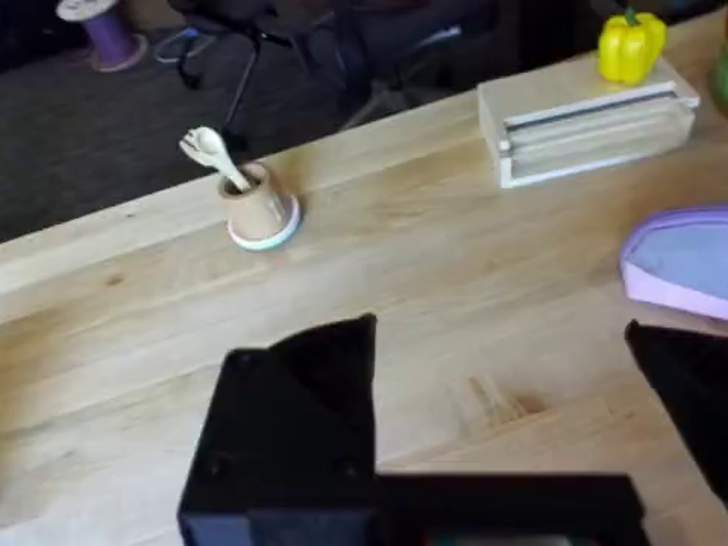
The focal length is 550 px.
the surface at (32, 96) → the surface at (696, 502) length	296.2cm
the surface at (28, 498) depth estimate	48.6cm
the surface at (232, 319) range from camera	53.2cm
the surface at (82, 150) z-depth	226.6cm
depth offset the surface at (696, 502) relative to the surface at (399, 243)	-16.8cm
